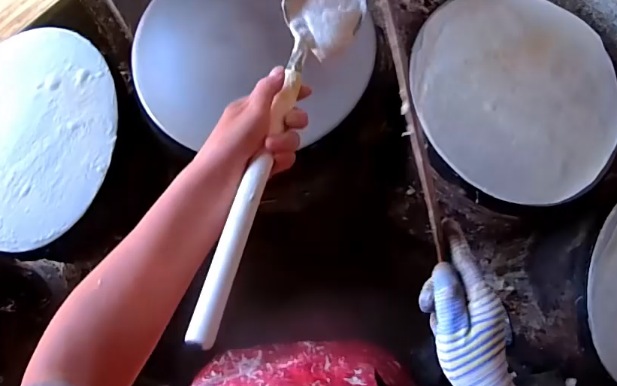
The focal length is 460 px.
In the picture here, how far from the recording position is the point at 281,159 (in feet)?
1.294

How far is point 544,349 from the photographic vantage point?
773mm

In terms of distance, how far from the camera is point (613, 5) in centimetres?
67.9

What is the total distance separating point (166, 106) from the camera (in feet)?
2.111

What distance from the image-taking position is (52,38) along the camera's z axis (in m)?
0.679

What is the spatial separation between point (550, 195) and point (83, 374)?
605mm

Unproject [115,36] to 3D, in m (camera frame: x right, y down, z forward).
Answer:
(-0.573, -0.428, 1.202)

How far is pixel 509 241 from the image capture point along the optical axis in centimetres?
101.8

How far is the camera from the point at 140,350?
33.2cm

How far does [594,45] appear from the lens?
2.122ft

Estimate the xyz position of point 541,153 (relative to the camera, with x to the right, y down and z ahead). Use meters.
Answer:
(0.338, -0.047, 0.608)

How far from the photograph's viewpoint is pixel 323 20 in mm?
475

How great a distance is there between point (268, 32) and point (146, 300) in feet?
1.474

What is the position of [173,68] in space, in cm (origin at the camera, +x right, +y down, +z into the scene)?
(-20.5, -17.8, 64.8)
